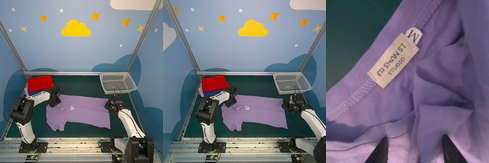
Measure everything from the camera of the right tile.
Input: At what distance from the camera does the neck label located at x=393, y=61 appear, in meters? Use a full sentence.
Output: In this image, the depth of the neck label located at x=393, y=61 is roughly 0.076 meters.
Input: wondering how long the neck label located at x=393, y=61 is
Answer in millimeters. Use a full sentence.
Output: Measured end to end, the neck label located at x=393, y=61 is approximately 40 millimeters.
